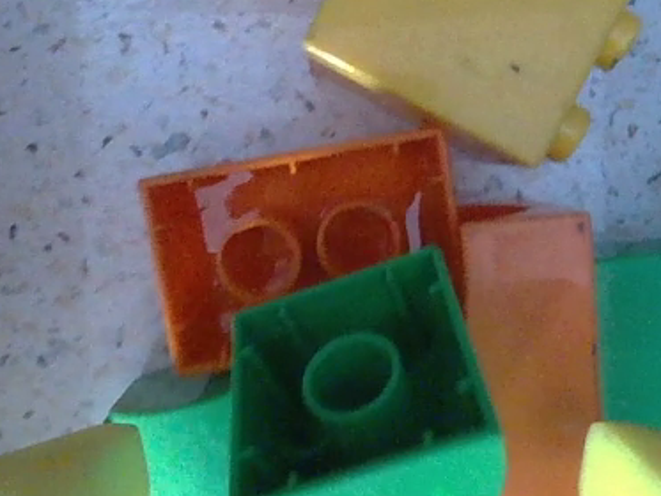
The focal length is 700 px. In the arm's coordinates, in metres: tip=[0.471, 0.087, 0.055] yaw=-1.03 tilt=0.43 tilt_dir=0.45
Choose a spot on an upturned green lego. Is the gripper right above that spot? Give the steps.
Upturned green lego: at (357, 434)
Where the gripper would land: (362, 457)
Error right in the image ≈ 0.000 m
Error up in the image ≈ 0.007 m
Image right, in the arm's axes = (cos(yaw), sin(yaw)) = (cos(-1.03), sin(-1.03)) = (0.515, -0.857)
Image up, in the arm's axes = (-sin(yaw), cos(yaw)) = (0.857, 0.515)
Move = error right * image right + error up * image up = 0.000 * (0.515, -0.857) + 0.007 * (0.857, 0.515) = (0.006, 0.004) m
New position = tip + move = (0.471, 0.087) + (0.006, 0.004) = (0.477, 0.091) m
Distance to move = sqrt(0.006^2 + 0.004^2) = 0.007 m
Lined up (within 0.02 m)? 0.007 < 0.02, so yes
